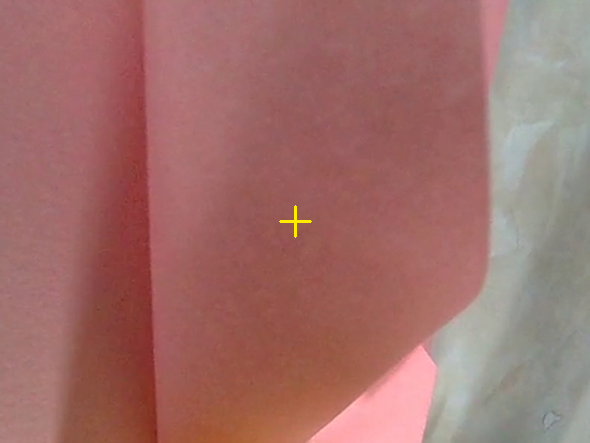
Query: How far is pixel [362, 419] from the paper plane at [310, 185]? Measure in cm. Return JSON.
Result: {"value_cm": 4.8}
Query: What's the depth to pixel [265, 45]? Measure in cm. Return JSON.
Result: {"value_cm": 7.2}
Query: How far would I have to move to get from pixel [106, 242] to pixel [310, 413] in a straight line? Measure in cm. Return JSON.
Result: {"value_cm": 4.5}
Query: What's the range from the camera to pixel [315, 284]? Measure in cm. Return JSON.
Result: {"value_cm": 8.5}
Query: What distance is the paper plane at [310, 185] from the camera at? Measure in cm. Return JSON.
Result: {"value_cm": 8.1}
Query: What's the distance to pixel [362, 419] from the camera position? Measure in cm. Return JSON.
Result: {"value_cm": 10.4}
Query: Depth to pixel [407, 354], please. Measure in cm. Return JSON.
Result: {"value_cm": 10.8}
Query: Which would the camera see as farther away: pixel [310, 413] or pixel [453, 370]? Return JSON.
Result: {"value": "pixel [453, 370]"}
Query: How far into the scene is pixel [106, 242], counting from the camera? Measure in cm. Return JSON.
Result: {"value_cm": 6.4}
